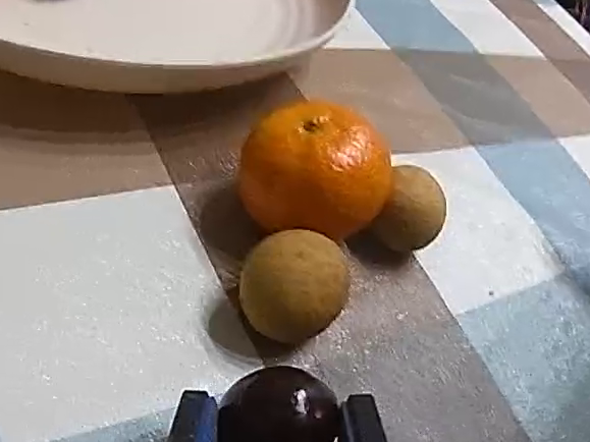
### Which of the image's two halves, left or right, should you print if you want the part of the cream plate located at 149,26 out of the print?
right

### If you cut the photo in half but wanted to keep the part of the cream plate located at 149,26, which half would you keep, left or right?
left

